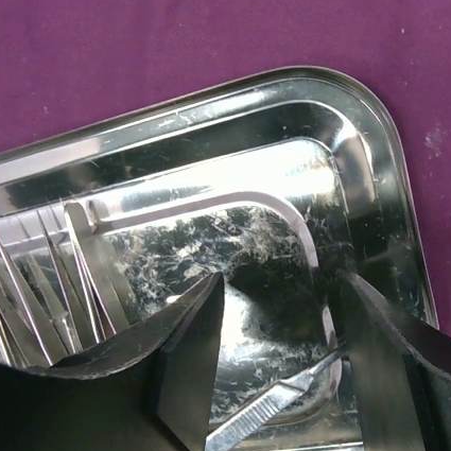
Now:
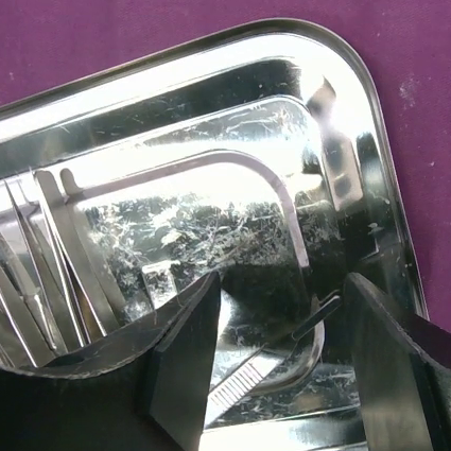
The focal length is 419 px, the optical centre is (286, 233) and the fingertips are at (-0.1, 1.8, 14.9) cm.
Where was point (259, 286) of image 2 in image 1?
[277, 322]
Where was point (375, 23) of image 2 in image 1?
[402, 72]
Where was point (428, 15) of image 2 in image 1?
out of view
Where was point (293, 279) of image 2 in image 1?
[311, 317]
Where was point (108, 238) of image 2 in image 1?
[133, 268]
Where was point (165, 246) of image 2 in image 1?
[187, 279]
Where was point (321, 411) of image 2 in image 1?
[336, 443]
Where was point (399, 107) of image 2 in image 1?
[424, 156]
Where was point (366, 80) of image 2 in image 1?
[389, 124]
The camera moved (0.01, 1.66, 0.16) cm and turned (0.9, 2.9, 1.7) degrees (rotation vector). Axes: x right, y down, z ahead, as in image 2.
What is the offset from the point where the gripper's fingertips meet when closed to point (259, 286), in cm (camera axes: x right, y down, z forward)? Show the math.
In image 1: (277, 322)
Lens distortion: small
Corrected for the turn = (277, 322) rotated by (-0.9, -2.9, -1.7) degrees = (258, 330)
Shift in y = 330 − 286 = 44 px
Pixels from centre = 330 − 233 = 97 px
Depth = (focal length × move down − pixels from centre × move ahead) ÷ shift = (419 × 1.66 − 97 × 0.16) ÷ 44 = (695.54 − 15.52) ÷ 44 = 680.02 ÷ 44 = 15.5 cm
Right of the camera = (x − centre x) × depth ÷ focal length = (259 − 286) × 15.5 ÷ 419 = -1.0 cm
Down from the camera = (y − centre y) × depth ÷ focal length = (286 − 233) × 15.5 ÷ 419 = 2.0 cm
Offset = (right, down, depth) − fingertips = (-1.0, 2.0, 15.5) − (-0.1, 1.8, 14.9) = (-0.9, 0.2, 0.6) cm
If I closed now, would that point be between the fingertips? yes
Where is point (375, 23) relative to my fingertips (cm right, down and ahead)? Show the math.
In image 1: (402, 72)
Lens distortion: small
Corrected for the turn = (402, 72) rotated by (-0.9, -2.9, -1.7) degrees = (374, 78)
Shift in y = 78 − 23 = 55 px
Pixels from centre = 78 − 233 = -155 px
Depth = (focal length × move down − pixels from centre × move ahead) ÷ shift = (419 × 1.66 − (-155) × 0.16) ÷ 55 = (695.54 − (-24.8)) ÷ 55 = 720.34 ÷ 55 = 13.1 cm
Right of the camera = (x − centre x) × depth ÷ focal length = (375 − 286) × 13.1 ÷ 419 = 2.8 cm
Down from the camera = (y − centre y) × depth ÷ focal length = (23 − 233) × 13.1 ÷ 419 = -6.6 cm
Offset = (right, down, depth) − fingertips = (2.8, -6.6, 13.1) − (-0.1, 1.8, 14.9) = (2.9, -8.4, -1.8) cm
If I closed now, would that point be between the fingertips? no
